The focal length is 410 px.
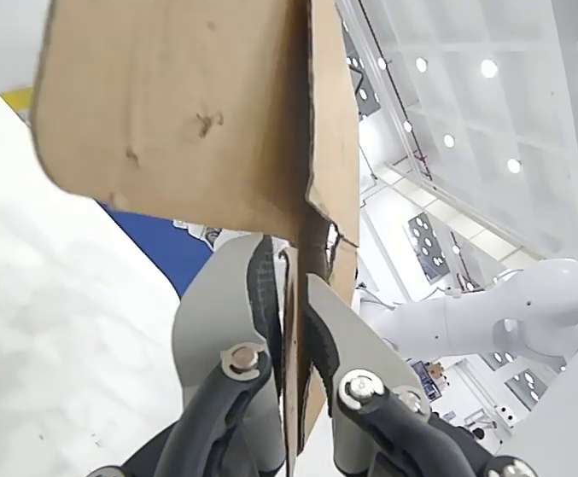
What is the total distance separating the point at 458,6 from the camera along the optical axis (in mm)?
7693

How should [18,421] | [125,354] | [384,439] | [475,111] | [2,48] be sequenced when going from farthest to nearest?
[475,111]
[2,48]
[125,354]
[18,421]
[384,439]

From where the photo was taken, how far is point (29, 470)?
0.273 metres

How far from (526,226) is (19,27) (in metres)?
8.988

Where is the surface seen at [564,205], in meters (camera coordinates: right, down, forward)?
(5.669, -0.713, 8.018)

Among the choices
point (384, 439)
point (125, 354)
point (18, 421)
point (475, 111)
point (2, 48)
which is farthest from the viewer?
point (475, 111)

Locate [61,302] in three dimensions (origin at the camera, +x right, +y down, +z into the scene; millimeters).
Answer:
(-229, 64, 416)

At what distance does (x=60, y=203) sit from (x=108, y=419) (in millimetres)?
287

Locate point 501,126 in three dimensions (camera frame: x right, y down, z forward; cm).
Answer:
(429.6, -227.4, 814.3)

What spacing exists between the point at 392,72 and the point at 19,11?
25.302 ft

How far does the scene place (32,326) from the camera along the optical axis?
362 millimetres

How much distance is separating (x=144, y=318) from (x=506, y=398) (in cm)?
847.3

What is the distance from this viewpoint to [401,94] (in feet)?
30.523

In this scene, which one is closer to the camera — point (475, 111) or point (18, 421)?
point (18, 421)

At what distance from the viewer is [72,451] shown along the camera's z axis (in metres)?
0.314

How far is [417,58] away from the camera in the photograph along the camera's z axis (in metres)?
8.763

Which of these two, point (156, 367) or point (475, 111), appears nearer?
point (156, 367)

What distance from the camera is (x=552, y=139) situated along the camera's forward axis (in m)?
7.564

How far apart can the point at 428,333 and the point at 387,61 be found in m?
9.687

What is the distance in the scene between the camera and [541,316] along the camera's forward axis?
494 mm

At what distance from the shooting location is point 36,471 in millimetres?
276

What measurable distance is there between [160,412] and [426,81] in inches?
380.20

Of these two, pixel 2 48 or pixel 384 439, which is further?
pixel 2 48
